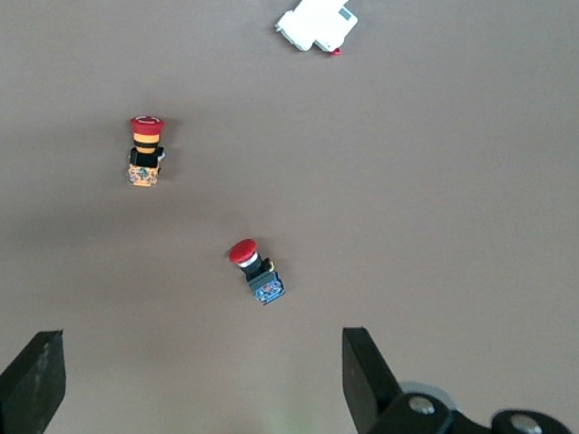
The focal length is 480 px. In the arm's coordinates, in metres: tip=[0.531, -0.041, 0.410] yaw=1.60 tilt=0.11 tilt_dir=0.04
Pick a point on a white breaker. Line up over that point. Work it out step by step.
White breaker: at (318, 11)
Going straight down, the gripper lands at: (221, 137)
Gap right in the image ≈ 0.107 m
Gap up in the image ≈ 0.140 m
Image right, in the arm's axes = (cos(yaw), sin(yaw)) = (cos(1.60), sin(1.60)) = (-0.029, 1.000)
Image up, in the arm's axes = (-sin(yaw), cos(yaw)) = (-1.000, -0.029)
Move = gap right * image right + gap up * image up = 0.107 * (-0.029, 1.000) + 0.140 * (-1.000, -0.029) = (-0.143, 0.103) m
Target = tip + move = (0.531, -0.041) + (-0.143, 0.103) = (0.388, 0.062) m
Distance to move = sqrt((-0.143)^2 + 0.103^2) = 0.176 m
Already lined up (within 0.02 m)? 0.176 >= 0.02, so no
